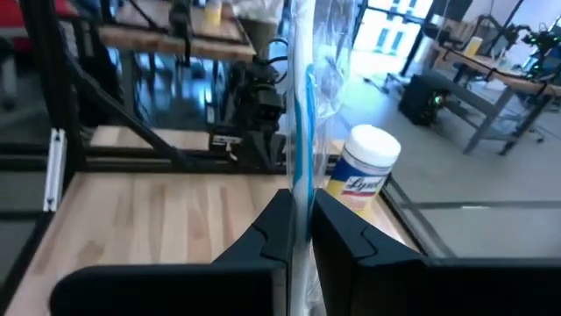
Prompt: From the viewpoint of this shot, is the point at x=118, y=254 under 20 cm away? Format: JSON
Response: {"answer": false}

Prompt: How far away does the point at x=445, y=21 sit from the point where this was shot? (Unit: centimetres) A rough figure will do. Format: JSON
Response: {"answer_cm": 351}

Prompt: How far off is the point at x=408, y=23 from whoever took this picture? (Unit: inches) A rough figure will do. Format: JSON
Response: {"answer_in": 179}

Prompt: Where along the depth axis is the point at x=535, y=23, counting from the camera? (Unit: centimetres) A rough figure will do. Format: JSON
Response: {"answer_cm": 311}

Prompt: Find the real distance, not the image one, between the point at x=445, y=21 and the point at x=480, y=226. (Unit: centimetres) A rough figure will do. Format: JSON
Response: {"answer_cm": 268}

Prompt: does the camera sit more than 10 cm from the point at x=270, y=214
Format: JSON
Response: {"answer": false}

